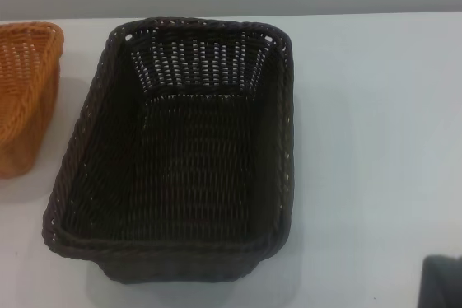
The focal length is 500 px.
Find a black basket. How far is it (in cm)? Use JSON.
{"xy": [164, 249], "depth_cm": 38.0}
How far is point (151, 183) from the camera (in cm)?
53.7
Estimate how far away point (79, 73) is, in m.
0.679
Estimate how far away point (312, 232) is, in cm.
50.7
